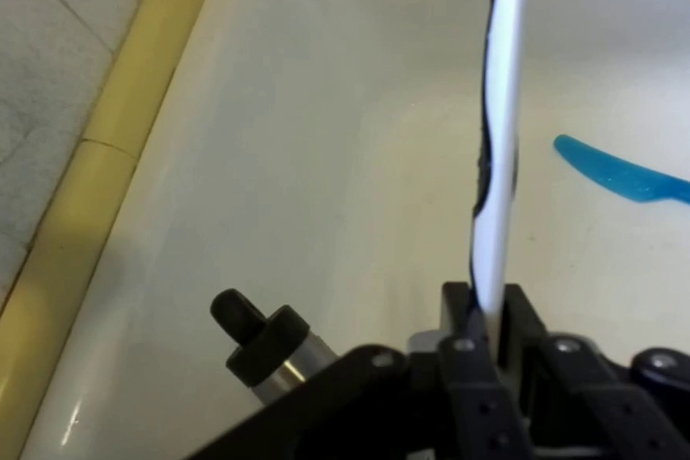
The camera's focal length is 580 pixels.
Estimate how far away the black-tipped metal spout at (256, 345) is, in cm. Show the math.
Real span ≈ 3.5 cm
Edges: (230, 370), (294, 311)
Apparent span = sqrt((294 - 230)^2 + (370 - 311)^2) = 87 px
Depth = focal length * real span / apparent span = 580 * 3.5 / 87 = 23.3 cm
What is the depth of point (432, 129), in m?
0.428
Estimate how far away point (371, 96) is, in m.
0.426
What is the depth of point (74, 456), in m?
0.238
